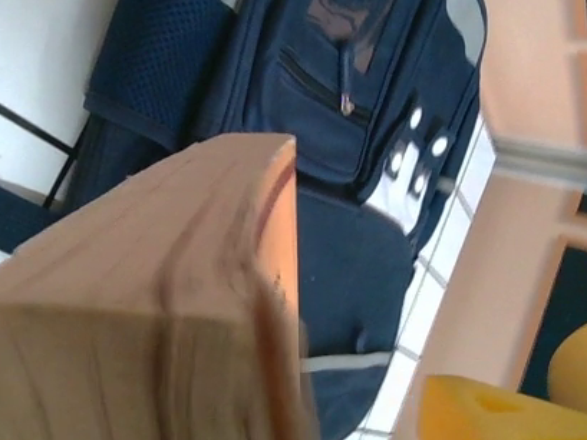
Question: Which is closer: the surface at (567, 374), the surface at (59, 161)?
Answer: the surface at (59, 161)

Question: Please tell me the depth of the surface at (432, 384) as seen from the camera.
Answer: 91 mm

Question: Depth reading at the surface at (138, 316)?
Answer: 49 mm

Question: What's the depth to the surface at (445, 386)?
Answer: 87 mm

Question: What depth does the camera see the surface at (392, 135) at?
Answer: 381 mm

Question: Is the surface at (477, 308) more distant from the camera than 1600 mm?
Answer: no

Question: How far does the surface at (392, 135) sit from the surface at (138, 316)?
Answer: 347 mm

